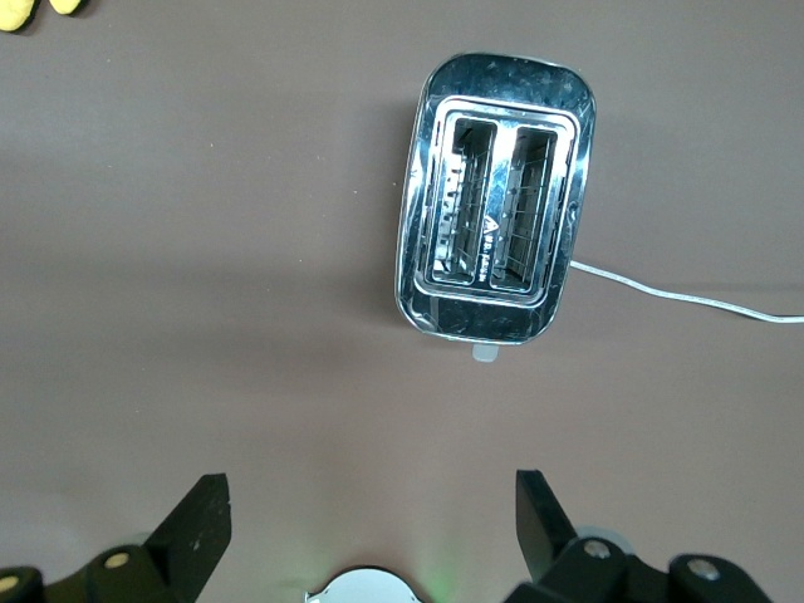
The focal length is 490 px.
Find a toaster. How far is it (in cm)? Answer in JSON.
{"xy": [496, 251], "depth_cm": 43.2}
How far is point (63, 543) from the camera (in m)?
0.693
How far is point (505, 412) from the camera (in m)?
0.651
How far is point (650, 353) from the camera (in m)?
0.634
